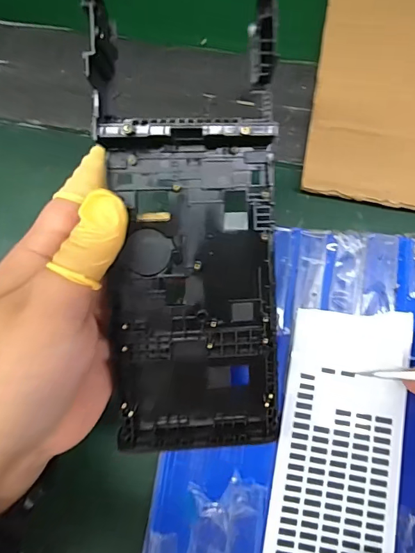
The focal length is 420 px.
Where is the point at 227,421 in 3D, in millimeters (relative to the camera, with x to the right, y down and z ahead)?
(11, 70, 212)

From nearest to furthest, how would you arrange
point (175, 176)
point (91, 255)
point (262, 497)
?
point (91, 255) → point (175, 176) → point (262, 497)

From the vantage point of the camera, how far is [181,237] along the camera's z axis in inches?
7.74

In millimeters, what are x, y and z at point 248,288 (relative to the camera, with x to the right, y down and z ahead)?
(20, 5, 199)

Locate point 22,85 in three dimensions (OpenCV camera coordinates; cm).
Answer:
(-13.0, -13.7, 30.9)

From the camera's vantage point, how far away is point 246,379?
0.206m

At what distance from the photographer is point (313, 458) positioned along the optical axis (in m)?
0.229

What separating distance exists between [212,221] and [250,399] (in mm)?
88

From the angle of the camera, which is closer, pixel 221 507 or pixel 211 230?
pixel 211 230

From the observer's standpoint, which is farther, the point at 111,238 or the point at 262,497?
the point at 262,497

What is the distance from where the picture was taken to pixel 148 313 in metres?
0.202

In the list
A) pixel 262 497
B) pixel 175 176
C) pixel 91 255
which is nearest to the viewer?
pixel 91 255

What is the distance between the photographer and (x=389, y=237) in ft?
0.803

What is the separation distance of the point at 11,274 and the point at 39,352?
0.109 ft

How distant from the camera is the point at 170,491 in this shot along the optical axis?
0.240m

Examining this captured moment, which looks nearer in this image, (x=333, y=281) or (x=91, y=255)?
(x=91, y=255)

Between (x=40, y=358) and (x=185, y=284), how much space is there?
6.7 cm

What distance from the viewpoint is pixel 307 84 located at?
0.280 metres

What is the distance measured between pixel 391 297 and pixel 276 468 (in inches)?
4.47

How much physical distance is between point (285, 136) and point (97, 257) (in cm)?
16.4

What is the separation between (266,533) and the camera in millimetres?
227

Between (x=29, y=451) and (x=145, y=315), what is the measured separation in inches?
2.63

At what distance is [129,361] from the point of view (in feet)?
0.666
